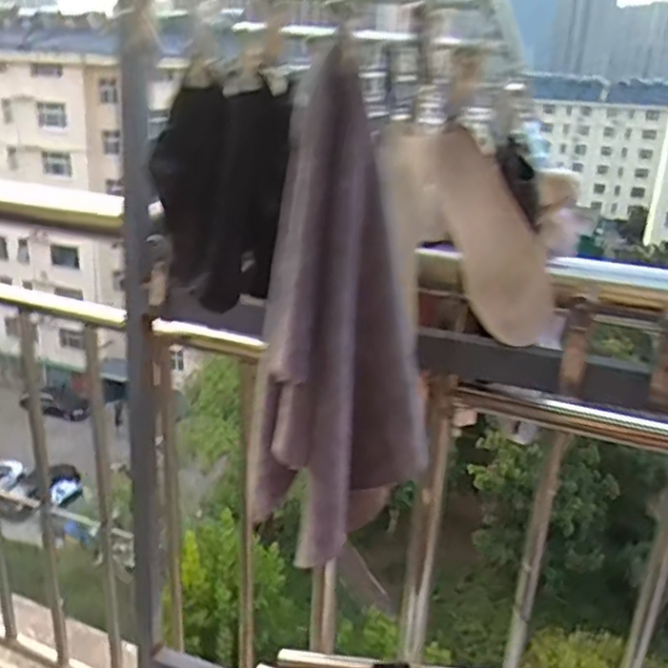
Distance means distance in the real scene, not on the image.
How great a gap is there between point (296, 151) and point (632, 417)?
468 millimetres

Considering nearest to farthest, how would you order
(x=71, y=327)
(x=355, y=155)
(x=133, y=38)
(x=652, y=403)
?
(x=355, y=155), (x=652, y=403), (x=133, y=38), (x=71, y=327)

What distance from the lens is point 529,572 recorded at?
0.832 m

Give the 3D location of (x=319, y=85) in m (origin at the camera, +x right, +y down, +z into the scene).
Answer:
(-0.010, -0.181, 0.490)

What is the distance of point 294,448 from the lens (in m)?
0.550

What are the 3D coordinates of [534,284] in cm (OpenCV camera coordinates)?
(21.4, -5.3, 71.9)

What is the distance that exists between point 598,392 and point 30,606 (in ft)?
4.720

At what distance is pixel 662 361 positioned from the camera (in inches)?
24.31

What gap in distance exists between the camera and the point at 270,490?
1.949ft

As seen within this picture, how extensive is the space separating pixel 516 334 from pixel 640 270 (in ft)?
0.448

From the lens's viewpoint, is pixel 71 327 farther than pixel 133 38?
Yes

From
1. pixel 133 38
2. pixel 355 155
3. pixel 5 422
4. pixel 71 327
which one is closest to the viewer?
pixel 355 155

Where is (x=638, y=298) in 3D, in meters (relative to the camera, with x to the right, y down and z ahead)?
(0.308, -0.036, 0.680)

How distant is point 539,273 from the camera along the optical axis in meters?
0.718

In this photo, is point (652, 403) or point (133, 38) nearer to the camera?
point (652, 403)

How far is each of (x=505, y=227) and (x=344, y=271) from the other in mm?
255

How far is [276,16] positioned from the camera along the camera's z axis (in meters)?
0.569

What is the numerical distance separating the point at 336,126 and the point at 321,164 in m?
0.031

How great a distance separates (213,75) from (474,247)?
30.7 cm

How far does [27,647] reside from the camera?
1.358 m

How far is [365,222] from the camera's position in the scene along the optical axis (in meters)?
0.515

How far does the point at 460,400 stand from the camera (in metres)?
0.808

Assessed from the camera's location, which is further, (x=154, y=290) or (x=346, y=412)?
(x=154, y=290)
